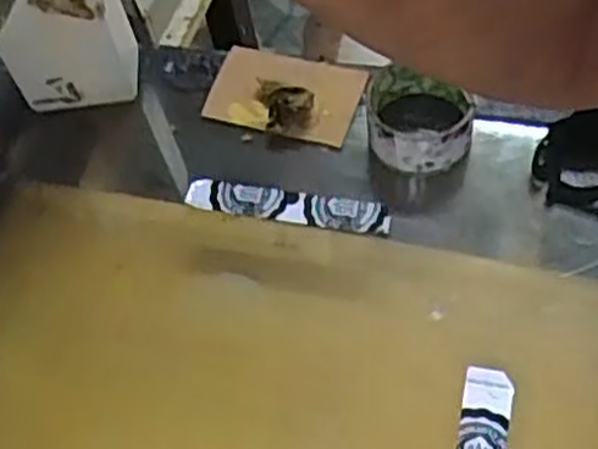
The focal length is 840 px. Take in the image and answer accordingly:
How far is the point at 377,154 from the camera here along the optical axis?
2.134 ft

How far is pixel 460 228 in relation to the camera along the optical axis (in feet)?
2.066

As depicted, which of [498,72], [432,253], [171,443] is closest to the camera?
[498,72]

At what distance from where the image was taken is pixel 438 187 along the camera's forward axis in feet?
2.199

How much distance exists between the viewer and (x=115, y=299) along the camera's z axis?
2.138 ft

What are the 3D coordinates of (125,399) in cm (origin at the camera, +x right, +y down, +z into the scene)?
(-12.5, 12.5, 60.4)

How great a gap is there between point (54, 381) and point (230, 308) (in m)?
0.139

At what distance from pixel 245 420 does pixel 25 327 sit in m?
0.187

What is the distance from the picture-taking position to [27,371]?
0.619 meters

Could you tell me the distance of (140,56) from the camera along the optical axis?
72.2 centimetres

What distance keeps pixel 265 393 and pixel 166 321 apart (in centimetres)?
9.5

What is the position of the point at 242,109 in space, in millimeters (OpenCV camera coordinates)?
(-47, -96, 693)

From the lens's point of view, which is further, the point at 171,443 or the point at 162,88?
the point at 162,88

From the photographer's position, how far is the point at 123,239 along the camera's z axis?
2.260 ft

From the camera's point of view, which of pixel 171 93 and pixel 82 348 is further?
pixel 171 93

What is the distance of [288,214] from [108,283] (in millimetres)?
155

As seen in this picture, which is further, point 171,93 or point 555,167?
point 171,93

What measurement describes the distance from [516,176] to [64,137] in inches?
14.71

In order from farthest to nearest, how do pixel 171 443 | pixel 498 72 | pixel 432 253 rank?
1. pixel 432 253
2. pixel 171 443
3. pixel 498 72

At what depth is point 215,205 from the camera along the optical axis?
649mm

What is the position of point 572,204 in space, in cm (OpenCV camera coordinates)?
(20.0, -1.5, 61.3)

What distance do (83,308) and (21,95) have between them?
0.188m

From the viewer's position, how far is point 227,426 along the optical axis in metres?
0.595
